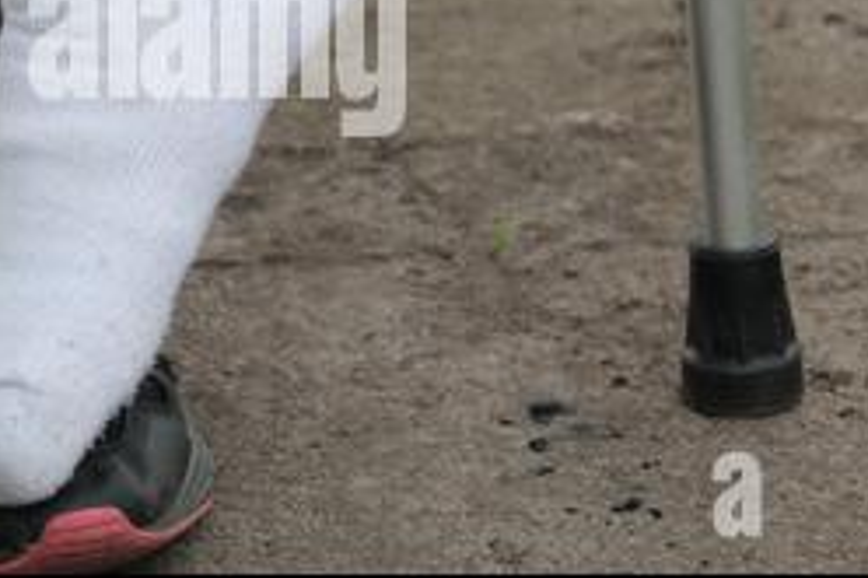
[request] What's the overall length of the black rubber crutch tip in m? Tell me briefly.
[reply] 0.05 m or so.
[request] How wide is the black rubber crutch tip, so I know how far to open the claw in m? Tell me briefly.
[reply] Around 0.03 m, I'd say.
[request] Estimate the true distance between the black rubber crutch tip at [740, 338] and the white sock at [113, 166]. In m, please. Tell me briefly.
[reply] Roughly 0.22 m in a straight line.
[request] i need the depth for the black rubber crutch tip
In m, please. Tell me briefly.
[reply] Roughly 1.45 m.
